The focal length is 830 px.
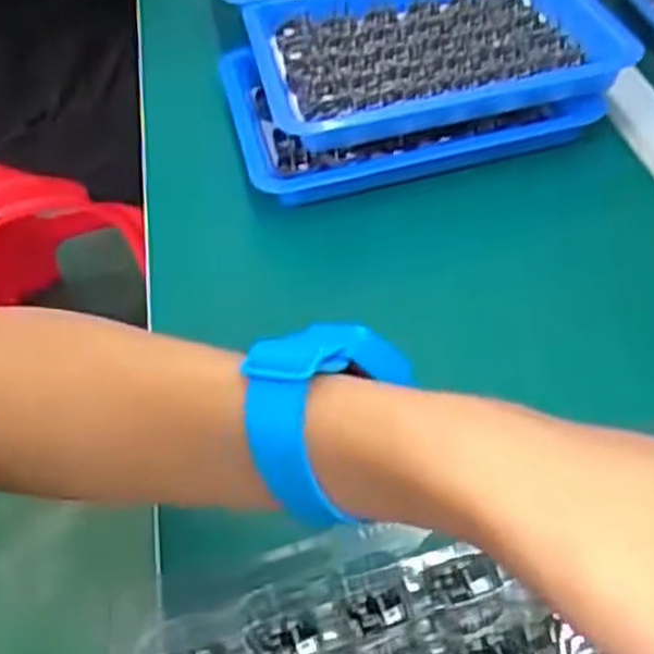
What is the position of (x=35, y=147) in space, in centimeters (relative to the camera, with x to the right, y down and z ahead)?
(-32.1, -20.0, 97.3)

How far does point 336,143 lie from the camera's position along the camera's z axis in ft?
1.53

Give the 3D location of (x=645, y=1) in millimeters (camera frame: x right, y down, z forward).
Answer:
(237, -242, 598)

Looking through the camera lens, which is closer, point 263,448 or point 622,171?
point 263,448

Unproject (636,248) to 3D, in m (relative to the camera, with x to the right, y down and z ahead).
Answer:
(0.225, -0.057, 0.585)

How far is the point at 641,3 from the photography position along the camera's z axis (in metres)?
0.60

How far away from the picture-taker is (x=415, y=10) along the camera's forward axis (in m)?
0.53

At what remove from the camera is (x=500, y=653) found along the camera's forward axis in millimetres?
278

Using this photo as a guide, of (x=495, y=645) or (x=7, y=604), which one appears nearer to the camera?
(x=495, y=645)

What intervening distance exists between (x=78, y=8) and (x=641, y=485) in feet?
2.65

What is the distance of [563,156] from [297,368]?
0.35 metres

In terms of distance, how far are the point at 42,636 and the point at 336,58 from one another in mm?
838

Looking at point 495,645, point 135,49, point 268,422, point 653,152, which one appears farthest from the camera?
point 135,49

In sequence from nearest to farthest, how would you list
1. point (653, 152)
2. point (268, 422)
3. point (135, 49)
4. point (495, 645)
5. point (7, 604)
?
point (268, 422)
point (495, 645)
point (653, 152)
point (135, 49)
point (7, 604)

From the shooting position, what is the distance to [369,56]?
51.3 cm

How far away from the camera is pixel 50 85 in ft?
3.04

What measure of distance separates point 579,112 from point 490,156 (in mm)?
58

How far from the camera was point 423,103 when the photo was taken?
454 mm

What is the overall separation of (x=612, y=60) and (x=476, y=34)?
0.10 metres

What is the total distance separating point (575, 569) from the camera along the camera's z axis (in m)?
0.18

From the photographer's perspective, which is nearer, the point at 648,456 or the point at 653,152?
the point at 648,456

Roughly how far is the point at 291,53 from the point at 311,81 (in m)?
0.04

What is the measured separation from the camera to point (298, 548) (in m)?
0.30
